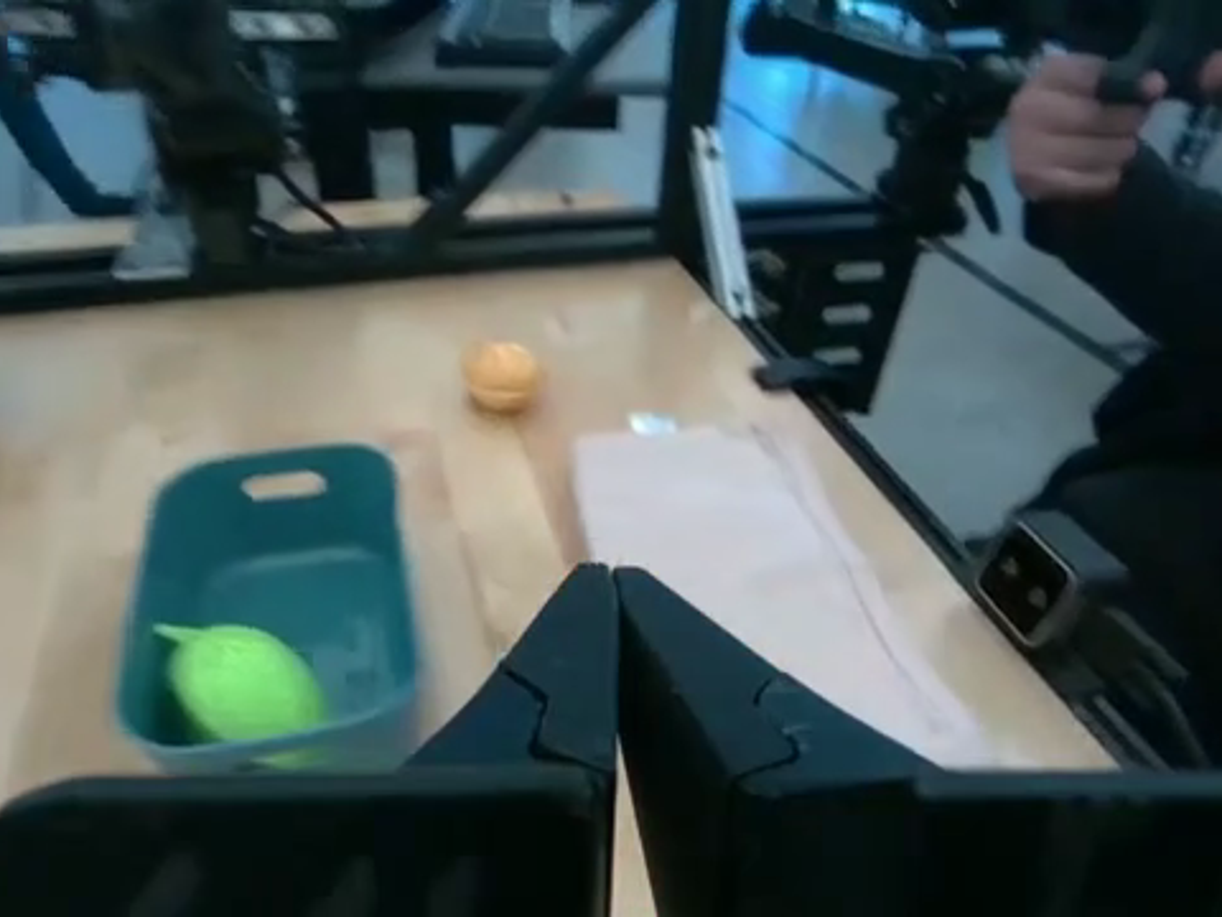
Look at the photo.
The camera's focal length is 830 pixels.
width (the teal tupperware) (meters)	0.115
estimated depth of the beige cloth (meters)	0.425
